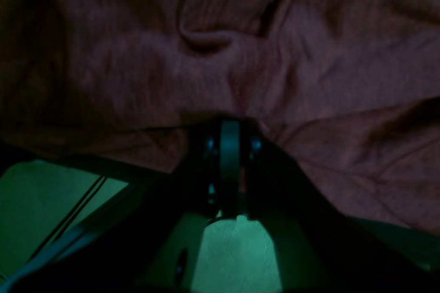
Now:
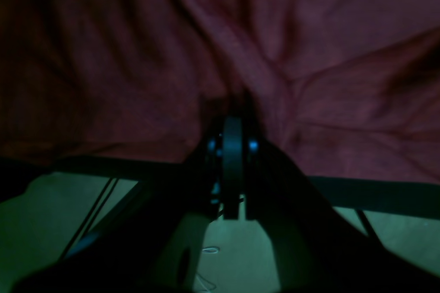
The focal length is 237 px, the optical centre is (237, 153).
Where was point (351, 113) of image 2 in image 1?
[336, 156]
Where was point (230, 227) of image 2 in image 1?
[209, 243]
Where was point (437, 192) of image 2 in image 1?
[403, 234]
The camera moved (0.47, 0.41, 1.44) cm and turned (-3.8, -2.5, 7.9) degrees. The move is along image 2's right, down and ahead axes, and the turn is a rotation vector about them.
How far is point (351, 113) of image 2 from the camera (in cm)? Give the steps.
In image 1: (336, 156)
Lens distortion: small
With the camera's turn undone = (336, 156) rotated by (3.8, 2.5, -7.9) degrees = (347, 126)
Disparity in y = 126 − 113 = 13 px
Pixels from centre = 126 − 153 = -27 px
Depth = (focal length × move down − pixels from centre × move ahead) / disparity = (237 × 0.41 − (-27) × 1.44) / 13 = (97.17 − (-38.88)) / 13 = 136.05 / 13 = 10.5 cm
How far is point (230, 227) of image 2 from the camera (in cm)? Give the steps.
In image 1: (209, 243)
Lens distortion: small
With the camera's turn undone = (209, 243) rotated by (3.8, 2.5, -7.9) degrees = (231, 227)
Disparity in x = 231 − 230 = 1 px, too small to triangulate
Estimated depth ≈ 110.3 cm
